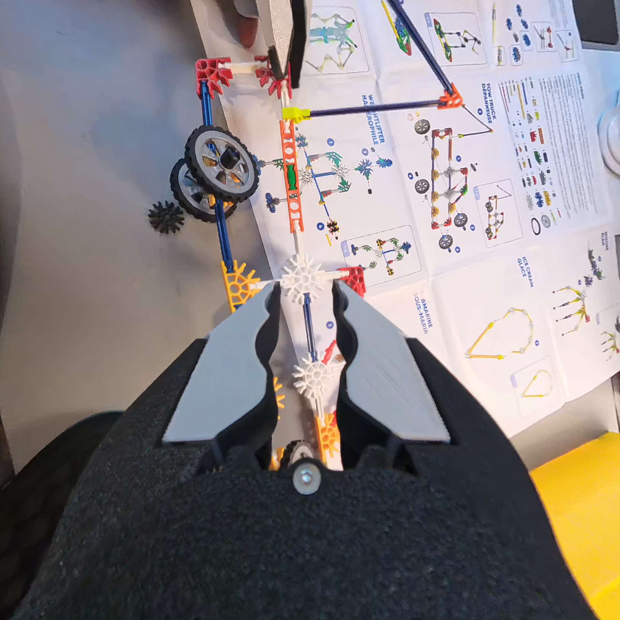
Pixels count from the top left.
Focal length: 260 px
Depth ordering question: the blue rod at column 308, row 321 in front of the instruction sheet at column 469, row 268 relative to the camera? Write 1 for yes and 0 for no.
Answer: 1
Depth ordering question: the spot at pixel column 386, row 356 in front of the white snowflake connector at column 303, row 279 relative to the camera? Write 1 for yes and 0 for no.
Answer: 1
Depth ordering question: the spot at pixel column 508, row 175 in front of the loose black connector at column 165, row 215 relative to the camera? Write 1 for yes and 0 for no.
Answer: 0
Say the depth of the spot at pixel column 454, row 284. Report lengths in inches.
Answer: Estimated at 10.3 inches.
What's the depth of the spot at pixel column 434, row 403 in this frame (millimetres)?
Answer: I'd estimate 71 millimetres.
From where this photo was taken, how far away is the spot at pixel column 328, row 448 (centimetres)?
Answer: Estimated at 21.5 centimetres.
